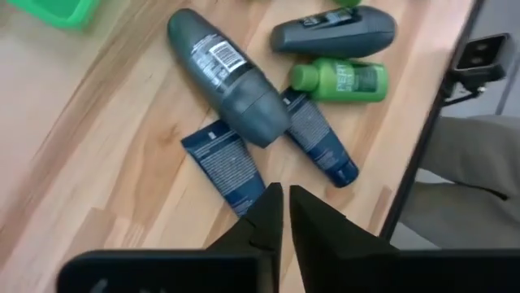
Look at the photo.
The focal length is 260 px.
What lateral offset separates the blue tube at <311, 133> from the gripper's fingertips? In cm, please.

right by 3 cm

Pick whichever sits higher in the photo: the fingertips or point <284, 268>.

the fingertips

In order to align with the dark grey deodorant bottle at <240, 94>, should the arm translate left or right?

left

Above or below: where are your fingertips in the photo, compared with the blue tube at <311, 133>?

below

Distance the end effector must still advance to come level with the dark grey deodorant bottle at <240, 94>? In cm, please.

about 8 cm

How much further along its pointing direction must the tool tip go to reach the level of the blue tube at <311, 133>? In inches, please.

about 5 in

